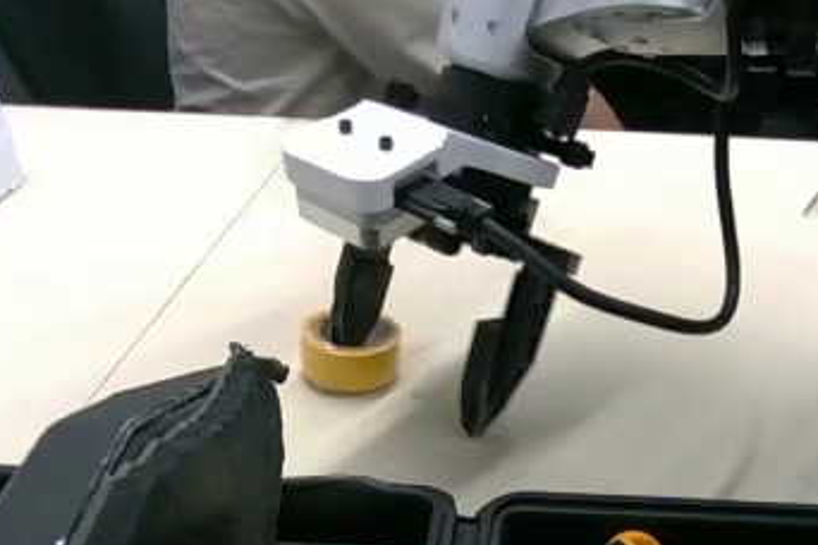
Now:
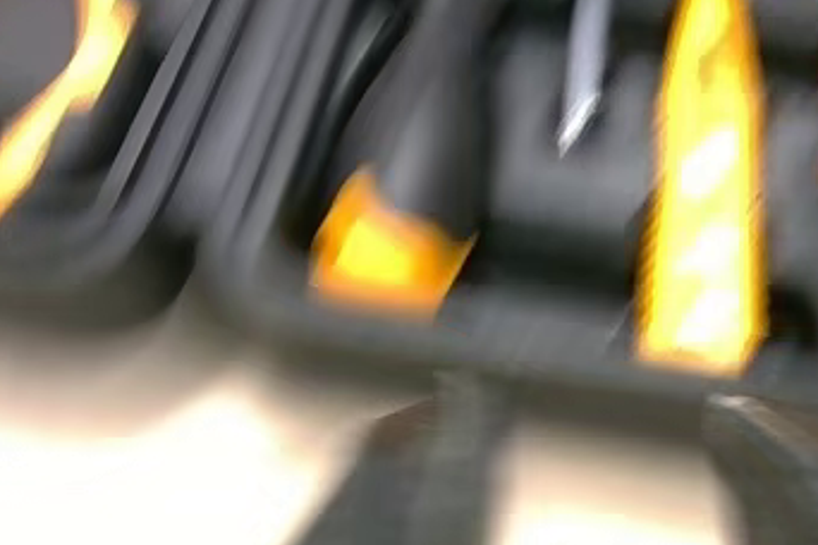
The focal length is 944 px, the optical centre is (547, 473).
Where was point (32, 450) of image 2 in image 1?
out of view
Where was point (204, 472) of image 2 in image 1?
out of view
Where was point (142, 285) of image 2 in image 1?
out of view
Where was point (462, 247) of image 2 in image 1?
out of view
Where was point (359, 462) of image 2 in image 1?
moved
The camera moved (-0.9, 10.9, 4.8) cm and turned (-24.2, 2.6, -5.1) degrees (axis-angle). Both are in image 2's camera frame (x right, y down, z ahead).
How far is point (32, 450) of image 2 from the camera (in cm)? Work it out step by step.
Same point in image 1: out of view, so can't triangulate
Depth ~ 17.0 cm
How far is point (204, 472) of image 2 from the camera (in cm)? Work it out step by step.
Same point in image 1: out of view, so can't triangulate
Depth ~ 16.9 cm
